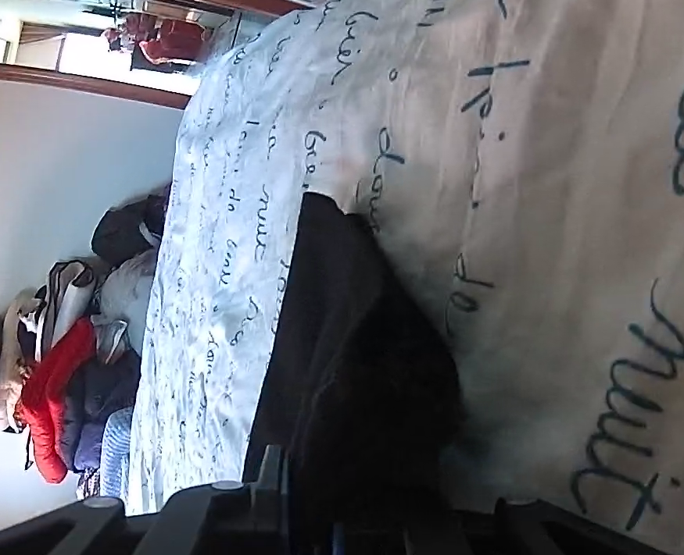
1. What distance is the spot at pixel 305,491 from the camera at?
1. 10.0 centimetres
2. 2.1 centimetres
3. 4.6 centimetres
1.
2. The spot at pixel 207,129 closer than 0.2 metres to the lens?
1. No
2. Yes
1.
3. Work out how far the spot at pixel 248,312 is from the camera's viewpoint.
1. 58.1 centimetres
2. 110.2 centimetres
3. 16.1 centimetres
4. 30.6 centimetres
4.
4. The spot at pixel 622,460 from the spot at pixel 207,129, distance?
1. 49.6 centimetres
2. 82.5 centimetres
1.
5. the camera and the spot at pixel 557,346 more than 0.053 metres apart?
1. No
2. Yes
2.
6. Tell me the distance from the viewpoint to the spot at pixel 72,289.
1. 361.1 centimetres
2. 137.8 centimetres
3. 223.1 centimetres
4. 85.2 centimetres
3.
